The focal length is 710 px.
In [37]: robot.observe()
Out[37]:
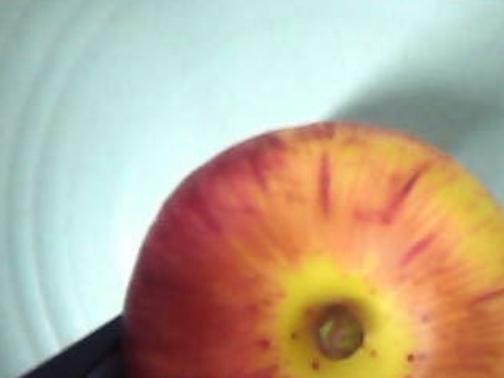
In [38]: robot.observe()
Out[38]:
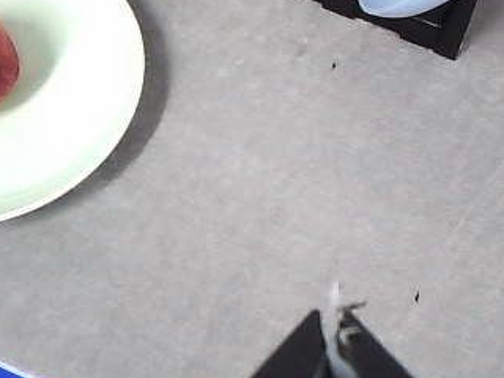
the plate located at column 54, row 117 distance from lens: 472 mm
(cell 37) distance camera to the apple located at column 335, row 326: 98 mm
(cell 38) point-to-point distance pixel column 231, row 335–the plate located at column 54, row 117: 182 mm
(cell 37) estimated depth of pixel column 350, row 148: 102 mm
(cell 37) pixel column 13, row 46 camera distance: 173 mm
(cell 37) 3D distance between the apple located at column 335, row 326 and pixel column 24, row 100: 111 mm
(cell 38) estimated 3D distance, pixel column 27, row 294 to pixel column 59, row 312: 22 mm
